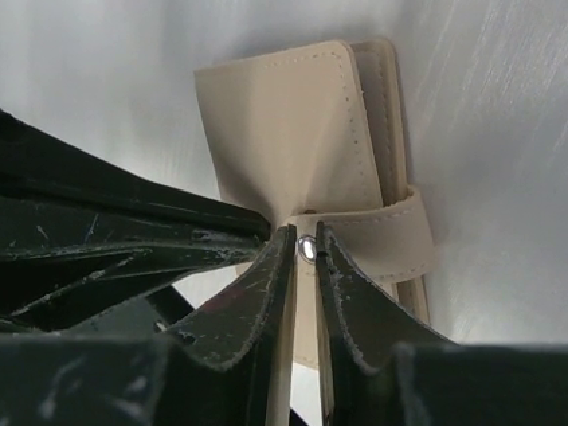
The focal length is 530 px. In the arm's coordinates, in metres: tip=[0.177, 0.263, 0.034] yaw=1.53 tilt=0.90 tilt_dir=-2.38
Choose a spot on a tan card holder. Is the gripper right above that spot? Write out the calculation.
Tan card holder: at (302, 124)
Going straight down, the gripper lands at: (358, 213)
Gap right in the image ≈ -0.009 m
Gap up in the image ≈ 0.030 m
Image right, in the arm's axes = (cos(yaw), sin(yaw)) = (cos(1.53), sin(1.53)) = (0.041, 0.999)
Image up, in the arm's axes = (-sin(yaw), cos(yaw)) = (-0.999, 0.041)
Move = gap right × image right + gap up × image up = -0.009 × (0.041, 0.999) + 0.030 × (-0.999, 0.041) = (-0.030, -0.008) m
New position = tip + move = (0.177, 0.263) + (-0.030, -0.008) = (0.147, 0.255) m
Distance to move = √((-0.030)² + (-0.008)²) = 0.031 m
Lined up (within 0.02 m)? 0.031 ≥ 0.02, so no
